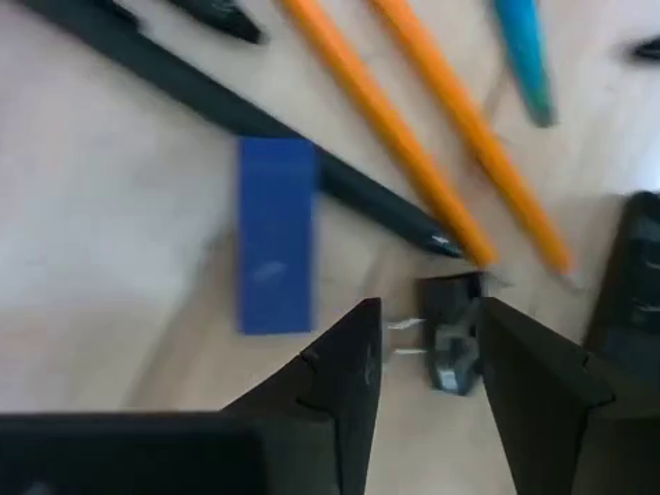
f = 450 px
### If a sideways scanning beam hits the tiny dark clip at (450, 337) after the blue block at (275, 235), is it travelling toward the left or right?
right

### After the tiny dark clip at (450, 337) and the blue block at (275, 235) trade places, the tiny dark clip at (450, 337) ends up on which side of where it started in the image, left or right?
left

